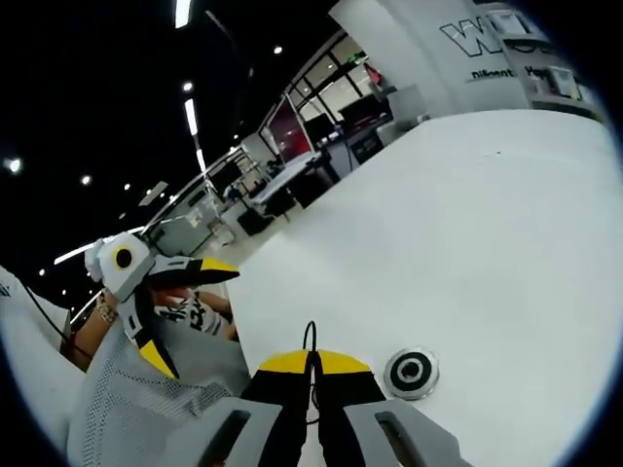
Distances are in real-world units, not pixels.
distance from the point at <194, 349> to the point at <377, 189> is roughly 47.0 cm
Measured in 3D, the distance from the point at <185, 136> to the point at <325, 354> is 442.7 cm.
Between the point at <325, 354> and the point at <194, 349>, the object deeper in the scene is the point at <194, 349>.
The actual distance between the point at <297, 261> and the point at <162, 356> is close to 28.7 cm.
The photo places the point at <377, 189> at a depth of 44.6 cm.
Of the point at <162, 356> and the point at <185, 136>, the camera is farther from the point at <185, 136>.
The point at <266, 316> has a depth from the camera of 30.2 cm.
